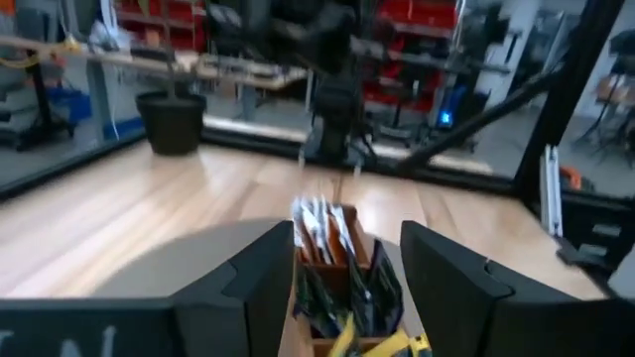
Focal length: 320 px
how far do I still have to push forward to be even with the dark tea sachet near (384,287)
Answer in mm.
104 mm

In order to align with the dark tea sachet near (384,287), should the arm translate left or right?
right

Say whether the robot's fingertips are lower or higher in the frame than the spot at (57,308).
higher

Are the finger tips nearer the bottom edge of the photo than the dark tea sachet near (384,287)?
no

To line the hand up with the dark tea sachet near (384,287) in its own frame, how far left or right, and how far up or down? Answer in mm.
38 mm to the right; 102 mm down

